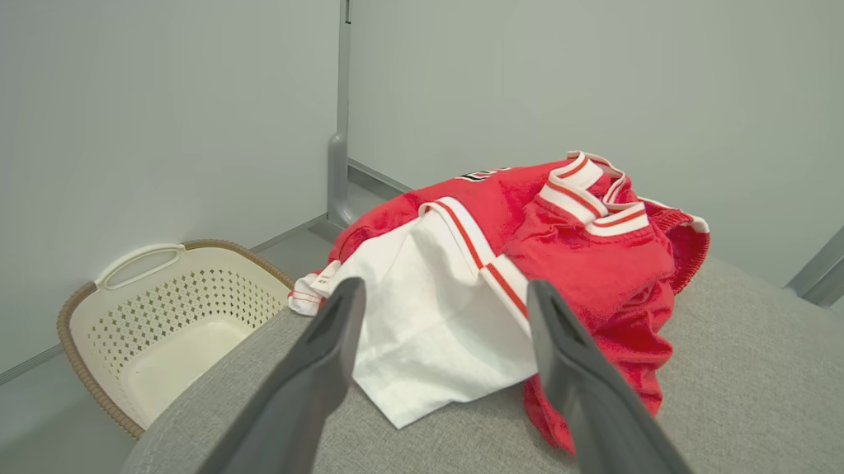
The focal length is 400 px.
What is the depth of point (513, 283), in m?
0.195
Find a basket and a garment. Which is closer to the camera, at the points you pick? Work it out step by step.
Basket: at (169, 316), depth: about 62.1 cm
Garment: at (582, 251), depth: about 21.0 cm
Depths: 21.0 < 62.1
Closer: garment
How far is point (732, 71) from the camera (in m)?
0.565
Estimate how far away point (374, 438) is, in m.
0.220
